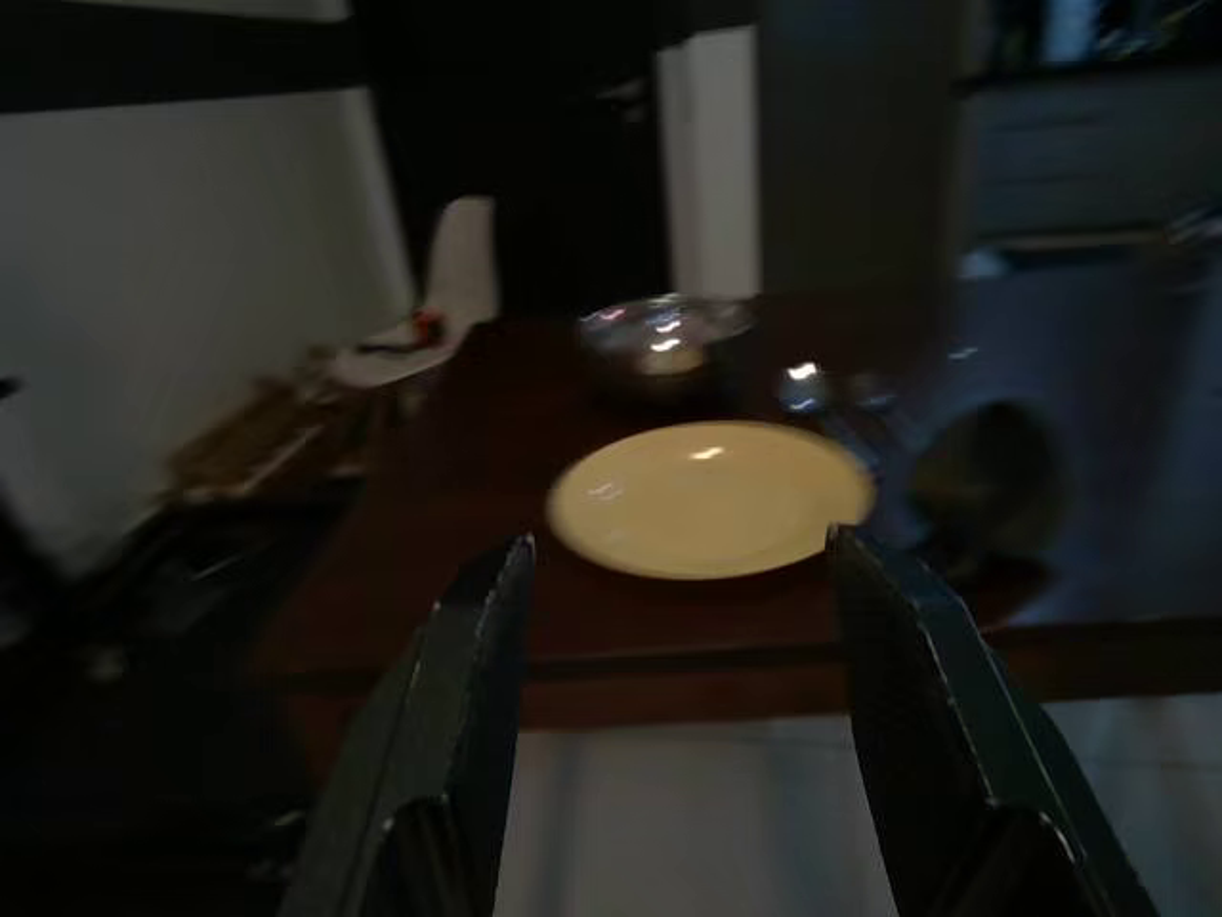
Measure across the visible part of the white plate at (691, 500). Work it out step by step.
True size ≈ 20.7 cm
Edges: (548, 500), (871, 500)
Apparent size = 871 − 548 = 323 px
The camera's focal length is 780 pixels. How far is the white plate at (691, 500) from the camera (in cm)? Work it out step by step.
Depth = focal length × true size / apparent size = 780 × 20.7 / 323 = 50.0 cm
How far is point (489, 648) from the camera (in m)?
0.082
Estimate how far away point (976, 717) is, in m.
0.072
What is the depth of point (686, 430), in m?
0.593
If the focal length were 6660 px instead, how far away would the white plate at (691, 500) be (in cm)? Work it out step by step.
Depth = focal length × true size / apparent size = 6660 × 20.7 / 323 = 426.8 cm
